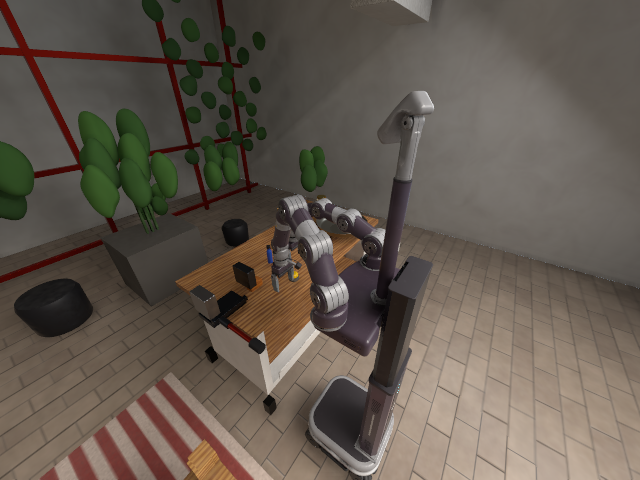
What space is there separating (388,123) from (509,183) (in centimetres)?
325.2

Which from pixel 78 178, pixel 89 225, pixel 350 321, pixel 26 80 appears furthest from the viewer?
pixel 89 225

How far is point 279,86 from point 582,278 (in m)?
5.070

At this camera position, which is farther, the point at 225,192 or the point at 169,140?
the point at 225,192

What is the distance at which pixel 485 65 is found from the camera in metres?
2.732

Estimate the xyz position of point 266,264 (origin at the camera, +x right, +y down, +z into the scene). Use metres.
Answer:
(-0.377, 0.172, 1.768)

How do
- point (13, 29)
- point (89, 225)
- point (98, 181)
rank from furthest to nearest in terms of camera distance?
point (89, 225) → point (13, 29) → point (98, 181)

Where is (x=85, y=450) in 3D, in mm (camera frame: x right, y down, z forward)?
(-1451, 1302, 1554)

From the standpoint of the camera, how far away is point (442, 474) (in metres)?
1.468

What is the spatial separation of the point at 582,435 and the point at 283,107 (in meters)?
5.166

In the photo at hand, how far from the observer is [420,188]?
3703 mm

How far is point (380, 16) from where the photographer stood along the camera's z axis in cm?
246.6

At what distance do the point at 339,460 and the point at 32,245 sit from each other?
15.618 ft

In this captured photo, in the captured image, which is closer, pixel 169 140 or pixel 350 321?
pixel 350 321

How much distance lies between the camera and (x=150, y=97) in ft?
13.442

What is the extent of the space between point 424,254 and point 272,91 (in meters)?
3.765

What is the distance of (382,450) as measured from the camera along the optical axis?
4.503 ft

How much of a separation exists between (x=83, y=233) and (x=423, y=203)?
5189 millimetres

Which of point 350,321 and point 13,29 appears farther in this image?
point 13,29

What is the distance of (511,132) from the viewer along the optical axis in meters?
2.849

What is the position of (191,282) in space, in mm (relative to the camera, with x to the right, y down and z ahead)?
(-823, 272, 1609)

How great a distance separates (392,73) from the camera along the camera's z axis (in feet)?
10.725

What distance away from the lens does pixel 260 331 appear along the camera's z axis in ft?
4.322
